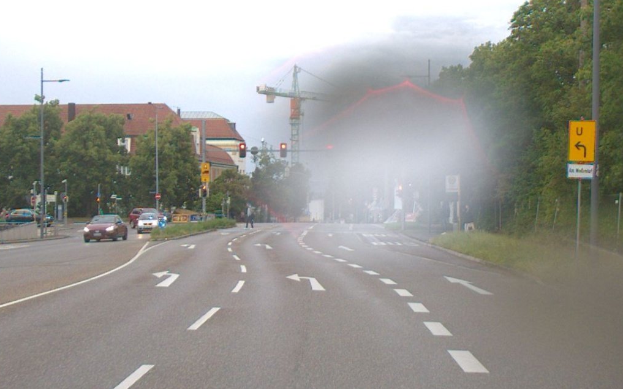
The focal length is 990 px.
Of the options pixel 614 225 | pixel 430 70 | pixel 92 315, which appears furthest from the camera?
pixel 430 70

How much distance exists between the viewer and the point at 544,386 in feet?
30.5

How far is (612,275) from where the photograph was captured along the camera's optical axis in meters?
21.6

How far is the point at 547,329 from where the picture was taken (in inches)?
548

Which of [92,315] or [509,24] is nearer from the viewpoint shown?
[92,315]

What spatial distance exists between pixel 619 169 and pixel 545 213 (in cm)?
1276

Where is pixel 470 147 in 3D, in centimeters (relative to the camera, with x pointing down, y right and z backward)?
(-275, 995, -6219)

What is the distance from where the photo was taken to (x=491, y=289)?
20.6 metres

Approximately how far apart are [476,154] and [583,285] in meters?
41.0

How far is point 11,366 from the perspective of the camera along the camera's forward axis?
9754 millimetres

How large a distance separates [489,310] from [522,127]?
1451 inches

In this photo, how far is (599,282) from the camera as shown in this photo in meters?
21.4

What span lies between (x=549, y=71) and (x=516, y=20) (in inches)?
153

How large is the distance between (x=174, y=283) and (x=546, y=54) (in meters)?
31.2

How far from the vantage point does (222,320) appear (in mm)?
14194

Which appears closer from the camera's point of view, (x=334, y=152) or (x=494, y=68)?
(x=494, y=68)

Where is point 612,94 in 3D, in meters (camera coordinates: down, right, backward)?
(-3.44, 10.91, -36.16)

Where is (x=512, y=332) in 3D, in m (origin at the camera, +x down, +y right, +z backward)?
(1.81, 2.76, -13.63)

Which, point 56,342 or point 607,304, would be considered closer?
point 56,342

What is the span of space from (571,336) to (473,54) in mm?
64355

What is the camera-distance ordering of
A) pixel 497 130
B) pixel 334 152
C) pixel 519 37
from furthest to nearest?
1. pixel 334 152
2. pixel 497 130
3. pixel 519 37

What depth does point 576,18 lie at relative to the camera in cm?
4896

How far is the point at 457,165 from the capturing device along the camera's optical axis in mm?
62676
